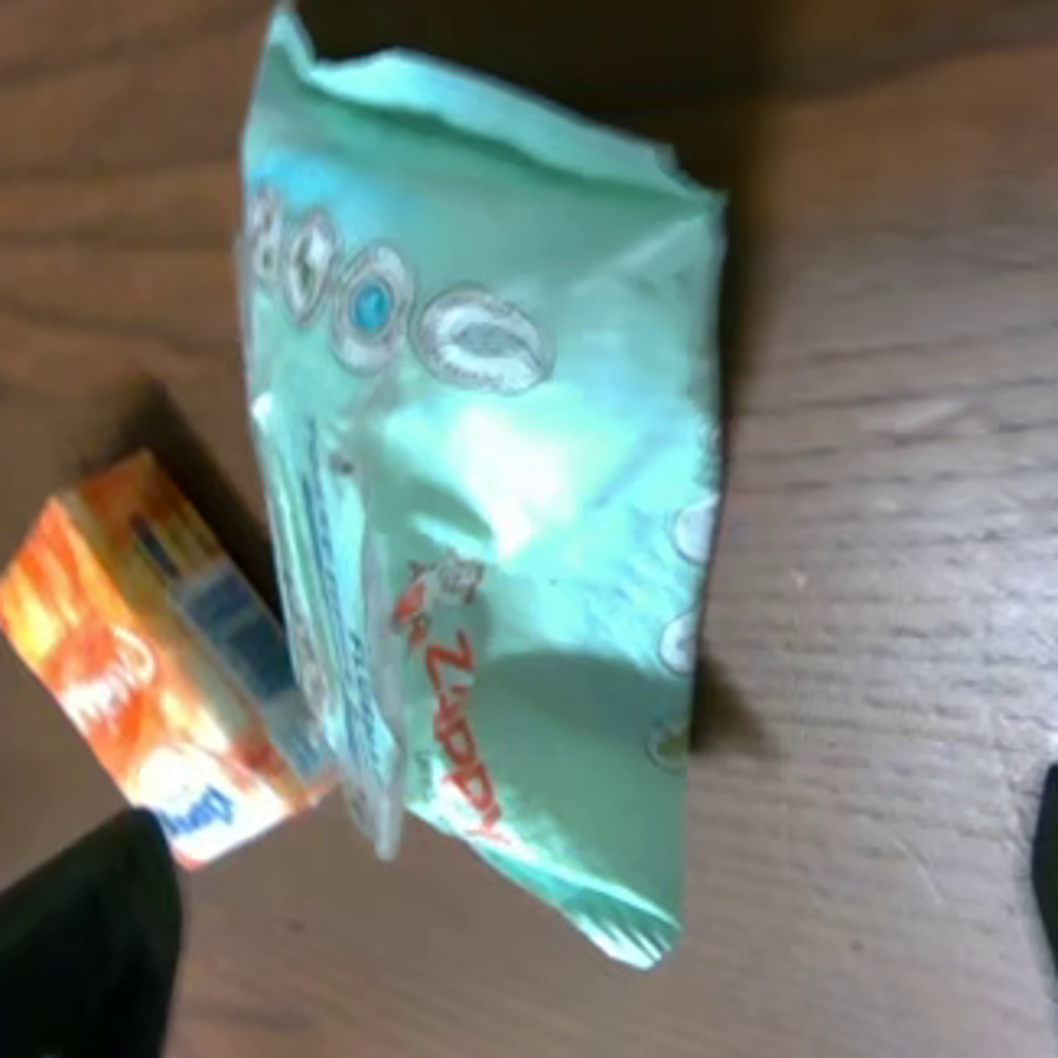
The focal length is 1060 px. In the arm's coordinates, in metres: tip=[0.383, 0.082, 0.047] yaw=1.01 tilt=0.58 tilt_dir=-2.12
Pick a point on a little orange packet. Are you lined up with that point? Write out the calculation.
Little orange packet: pixel (138, 623)
Spot straight below the gripper: (823, 595)
Offset right in the image ≈ -0.119 m
Offset up in the image ≈ -0.032 m
Image right, in the arm's axes = (cos(yaw), sin(yaw)) = (cos(1.01), sin(1.01)) = (0.532, 0.847)
Image up, in the arm's axes = (-sin(yaw), cos(yaw)) = (-0.847, 0.532)
Move = offset right × image right + offset up × image up = -0.119 × (0.532, 0.847) + (-0.032) × (-0.847, 0.532) = (-0.036, -0.118) m
Target = tip + move = (0.383, 0.082) + (-0.036, -0.118) = (0.347, -0.036) m
Distance to move = √((-0.036)² + (-0.118)²) = 0.123 m
Lined up (within 0.02 m)? 0.123 ≥ 0.02, so no
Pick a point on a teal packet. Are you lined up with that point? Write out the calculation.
Teal packet: pixel (476, 252)
Spot straight below the gripper: (823, 595)
Offset right in the image ≈ -0.033 m
Offset up in the image ≈ 0.047 m
Image right, in the arm's axes = (cos(yaw), sin(yaw)) = (cos(1.01), sin(1.01)) = (0.532, 0.847)
Image up, in the arm's axes = (-sin(yaw), cos(yaw)) = (-0.847, 0.532)
Move = offset right × image right + offset up × image up = -0.033 × (0.532, 0.847) + 0.047 × (-0.847, 0.532) = (-0.057, -0.003) m
Target = tip + move = (0.383, 0.082) + (-0.057, -0.003) = (0.326, 0.079) m
Distance to move = √((-0.057)² + (-0.003)²) = 0.057 m
Lined up (within 0.02 m)? 0.057 ≥ 0.02, so no
